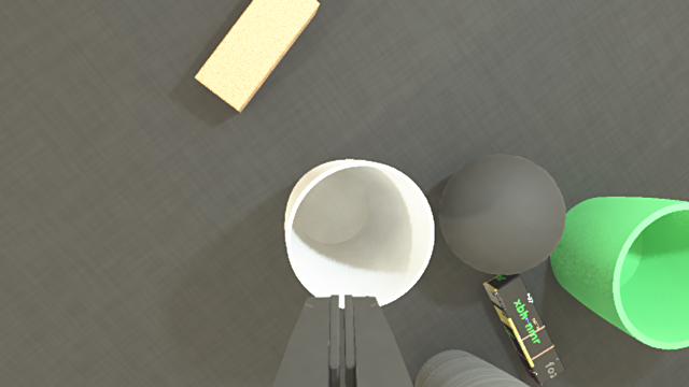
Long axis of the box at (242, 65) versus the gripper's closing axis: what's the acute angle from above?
52°.
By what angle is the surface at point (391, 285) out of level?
89°.
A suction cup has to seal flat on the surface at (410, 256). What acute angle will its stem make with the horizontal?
1°.
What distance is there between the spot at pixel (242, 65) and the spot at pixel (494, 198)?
0.151 meters.
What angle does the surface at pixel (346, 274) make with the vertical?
4°.
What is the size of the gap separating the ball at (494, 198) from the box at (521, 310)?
0.019 meters.
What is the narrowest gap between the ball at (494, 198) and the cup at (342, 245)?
0.029 meters.
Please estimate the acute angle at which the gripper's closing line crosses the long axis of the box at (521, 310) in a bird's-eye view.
63°.
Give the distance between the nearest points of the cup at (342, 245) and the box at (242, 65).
0.050 meters.
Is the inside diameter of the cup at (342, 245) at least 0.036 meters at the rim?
Yes.
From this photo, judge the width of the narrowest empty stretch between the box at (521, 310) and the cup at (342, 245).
0.089 meters.
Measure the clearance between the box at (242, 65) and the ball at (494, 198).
0.120 meters.
